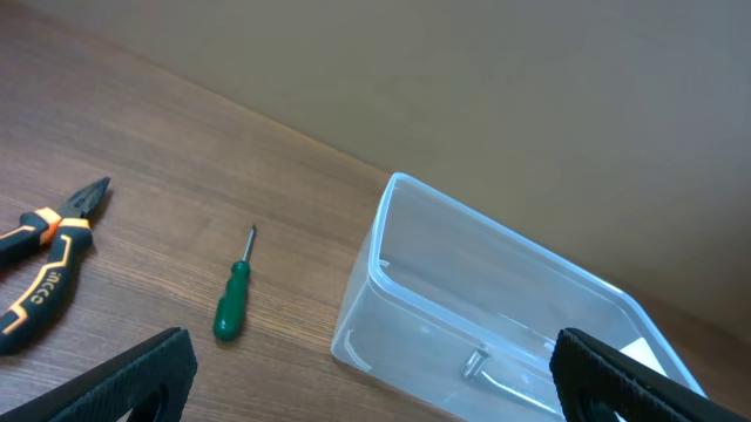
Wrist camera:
If this photo were printed on thin paper and viewed through the back against a light, would the screwdriver near x=230, y=308 appear to the right or left of the pliers near x=59, y=227?
left
When the screwdriver near x=230, y=308 is pulled away from the pliers near x=59, y=227, which side of the screwdriver near x=230, y=308 goes first, right or left?
right
If y increases upward from the bottom of the image, is the y of the screwdriver near x=230, y=308 minus the y of the pliers near x=59, y=227 negative or positive?
negative
